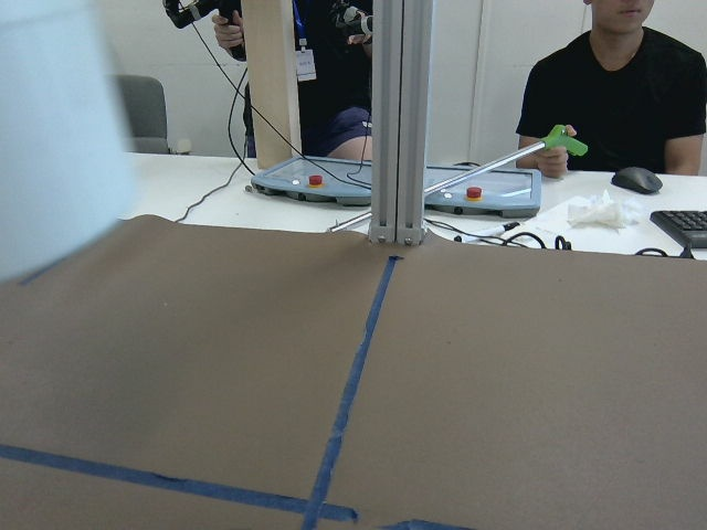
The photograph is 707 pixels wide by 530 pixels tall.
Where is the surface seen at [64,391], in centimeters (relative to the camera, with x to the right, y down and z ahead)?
(-23.2, 10.3, 40.8)

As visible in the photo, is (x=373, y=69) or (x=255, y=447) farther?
(x=373, y=69)

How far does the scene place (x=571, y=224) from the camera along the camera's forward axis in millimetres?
939

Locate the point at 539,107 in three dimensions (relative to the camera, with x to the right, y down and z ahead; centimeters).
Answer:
(52.4, -44.2, 145.0)

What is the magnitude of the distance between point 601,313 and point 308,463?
0.324 meters

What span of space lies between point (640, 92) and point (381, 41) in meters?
1.106

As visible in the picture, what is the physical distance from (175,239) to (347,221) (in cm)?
32.0

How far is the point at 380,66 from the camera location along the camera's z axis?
53.8 centimetres

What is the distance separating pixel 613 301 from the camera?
1.691ft

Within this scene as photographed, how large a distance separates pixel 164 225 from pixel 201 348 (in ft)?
1.005

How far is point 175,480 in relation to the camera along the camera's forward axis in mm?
329

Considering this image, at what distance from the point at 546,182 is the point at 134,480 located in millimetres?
1062

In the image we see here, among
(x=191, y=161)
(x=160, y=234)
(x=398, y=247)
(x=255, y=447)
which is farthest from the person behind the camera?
(x=191, y=161)

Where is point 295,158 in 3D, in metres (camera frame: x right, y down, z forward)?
(-0.148, -0.260, 1.267)

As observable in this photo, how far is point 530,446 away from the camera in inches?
13.79

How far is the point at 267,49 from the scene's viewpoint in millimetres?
1176

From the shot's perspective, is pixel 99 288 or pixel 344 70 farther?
pixel 344 70

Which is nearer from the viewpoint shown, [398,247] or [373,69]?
[373,69]

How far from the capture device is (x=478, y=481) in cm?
32.5

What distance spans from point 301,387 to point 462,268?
25.7 centimetres

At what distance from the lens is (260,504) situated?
313mm

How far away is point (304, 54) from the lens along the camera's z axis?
1.486m

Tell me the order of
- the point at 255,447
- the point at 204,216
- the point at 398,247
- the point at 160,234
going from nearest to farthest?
the point at 255,447
the point at 398,247
the point at 160,234
the point at 204,216
